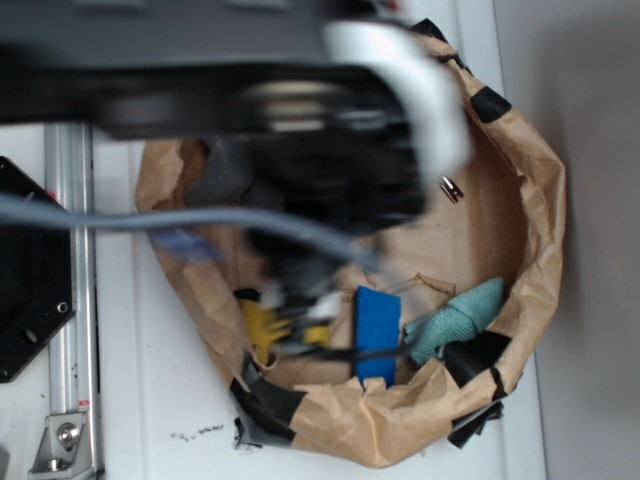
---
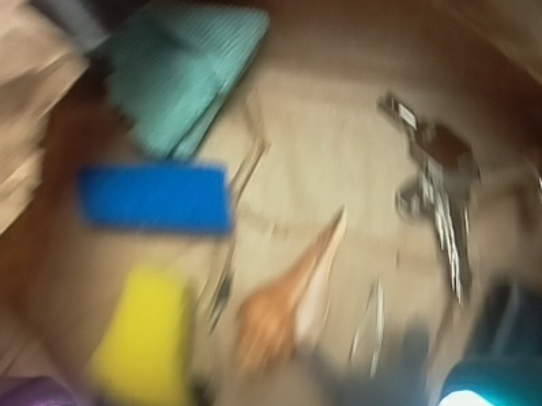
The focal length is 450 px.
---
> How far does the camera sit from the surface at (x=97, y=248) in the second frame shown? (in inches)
8.1 in or so.
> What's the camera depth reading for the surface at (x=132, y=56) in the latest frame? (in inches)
8.2 in, roughly.
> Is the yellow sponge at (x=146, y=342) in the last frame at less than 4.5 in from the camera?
no
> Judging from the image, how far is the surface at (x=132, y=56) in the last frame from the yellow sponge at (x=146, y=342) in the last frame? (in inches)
Around 5.1 in, point to point.
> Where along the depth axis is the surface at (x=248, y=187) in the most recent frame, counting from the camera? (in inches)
I'd estimate 8.6 in.
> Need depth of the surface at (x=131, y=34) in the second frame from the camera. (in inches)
About 8.1 in.
